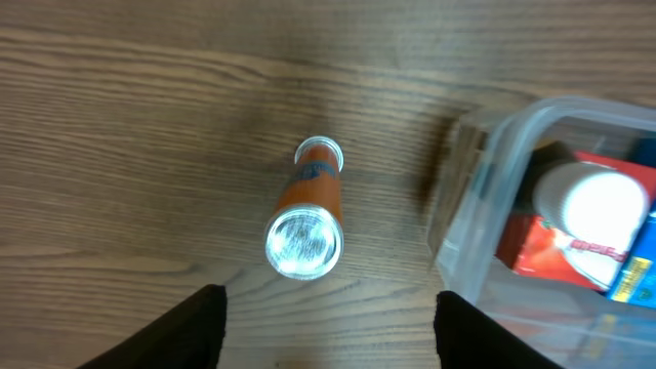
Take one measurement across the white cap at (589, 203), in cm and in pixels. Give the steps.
Physical size ≈ 2.9 cm
Opposite edges: (575, 236), (605, 167)
Size in pixels = sqrt((605 - 575)^2 + (236 - 167)^2) = 75 px
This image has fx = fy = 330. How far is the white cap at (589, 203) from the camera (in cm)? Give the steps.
Distance from the camera = focal length * physical size / size in pixels = 330 * 2.9 / 75 = 12.8 cm
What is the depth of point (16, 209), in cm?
25.8
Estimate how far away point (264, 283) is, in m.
0.272
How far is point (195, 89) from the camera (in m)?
0.229
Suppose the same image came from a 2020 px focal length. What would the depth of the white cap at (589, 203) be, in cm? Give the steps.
Distance from the camera = focal length * physical size / size in pixels = 2020 * 2.9 / 75 = 78.1 cm
